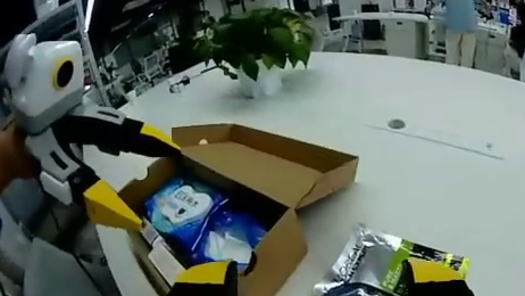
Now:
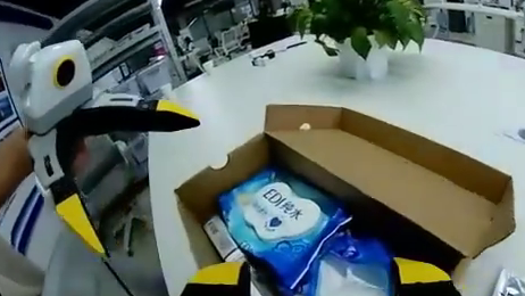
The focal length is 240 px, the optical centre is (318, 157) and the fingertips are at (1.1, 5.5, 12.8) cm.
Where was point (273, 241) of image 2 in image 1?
[180, 224]
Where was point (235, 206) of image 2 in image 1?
[156, 207]
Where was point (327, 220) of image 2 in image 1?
[213, 203]
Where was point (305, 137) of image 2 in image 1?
[201, 149]
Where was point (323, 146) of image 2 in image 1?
[213, 154]
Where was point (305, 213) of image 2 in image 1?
[200, 202]
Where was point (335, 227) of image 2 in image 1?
[216, 206]
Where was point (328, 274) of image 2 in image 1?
[215, 238]
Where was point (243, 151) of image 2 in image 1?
[158, 165]
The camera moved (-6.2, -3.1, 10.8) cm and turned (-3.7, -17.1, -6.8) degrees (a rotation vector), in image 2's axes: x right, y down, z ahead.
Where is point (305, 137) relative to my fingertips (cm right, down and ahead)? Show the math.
Match in image 1: (201, 149)
Lens distortion: too large to triangulate
Depth by eye: about 34.1 cm
Right of the camera = (x - centre x) * depth / focal length = (305 - 318) * 34.1 / 240 = -1.8 cm
Down from the camera = (y - centre y) * depth / focal length = (137 - 157) * 34.1 / 240 = -2.8 cm
Offset = (right, down, depth) - fingertips = (-1.8, -2.8, 34.1) - (1.1, 5.5, 12.8) = (-2.9, -8.3, 21.3) cm
Between the fingers? no
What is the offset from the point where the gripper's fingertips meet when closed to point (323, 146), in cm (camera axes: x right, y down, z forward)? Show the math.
Match in image 1: (213, 154)
Lens distortion: too large to triangulate
Depth by eye: about 31.4 cm
Right of the camera = (x - centre x) * depth / focal length = (323 - 318) * 31.4 / 240 = 0.7 cm
Down from the camera = (y - centre y) * depth / focal length = (146 - 157) * 31.4 / 240 = -1.4 cm
Offset = (right, down, depth) - fingertips = (0.7, -1.4, 31.4) - (1.1, 5.5, 12.8) = (-0.4, -6.9, 18.6) cm
Between the fingers? no
